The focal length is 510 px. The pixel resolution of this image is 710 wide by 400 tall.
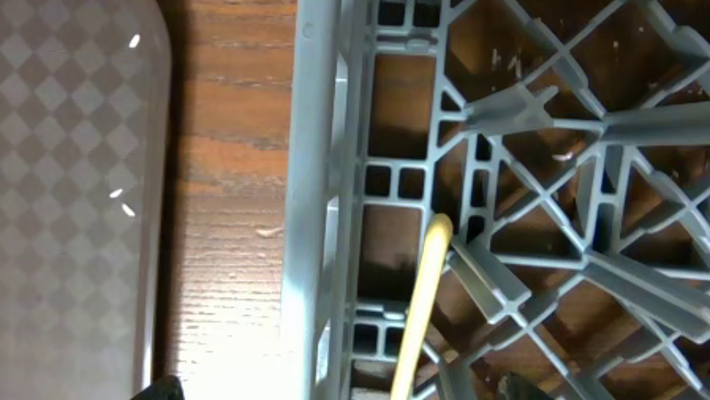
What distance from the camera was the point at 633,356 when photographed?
20.2 centimetres

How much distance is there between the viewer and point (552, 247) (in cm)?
21.5

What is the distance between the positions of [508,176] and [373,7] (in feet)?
0.28

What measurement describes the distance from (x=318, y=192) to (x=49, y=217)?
173 millimetres

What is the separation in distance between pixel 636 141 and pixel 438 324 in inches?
4.27

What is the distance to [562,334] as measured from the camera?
0.752ft

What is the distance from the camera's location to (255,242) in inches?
9.18

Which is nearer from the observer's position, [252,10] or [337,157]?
[337,157]

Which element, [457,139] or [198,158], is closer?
[457,139]

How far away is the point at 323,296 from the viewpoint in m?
0.14

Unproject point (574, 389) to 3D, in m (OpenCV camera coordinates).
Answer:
(0.089, 0.077, 0.206)

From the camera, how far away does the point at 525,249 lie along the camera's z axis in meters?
0.22

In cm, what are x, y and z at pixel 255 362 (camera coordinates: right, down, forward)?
(-4.8, 7.8, 23.9)

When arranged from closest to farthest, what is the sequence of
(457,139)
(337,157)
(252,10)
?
(337,157)
(457,139)
(252,10)

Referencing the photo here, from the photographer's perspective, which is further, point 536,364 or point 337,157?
point 536,364

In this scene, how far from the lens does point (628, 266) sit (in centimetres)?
18.4

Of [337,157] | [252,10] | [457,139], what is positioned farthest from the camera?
[252,10]

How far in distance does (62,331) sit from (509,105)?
227 mm

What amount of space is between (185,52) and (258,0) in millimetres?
39

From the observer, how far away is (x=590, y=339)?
0.23m

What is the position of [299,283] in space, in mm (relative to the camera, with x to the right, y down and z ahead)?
(-14, 21, 128)

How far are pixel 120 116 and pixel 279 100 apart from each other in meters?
0.07

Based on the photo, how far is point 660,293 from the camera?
15.1 centimetres
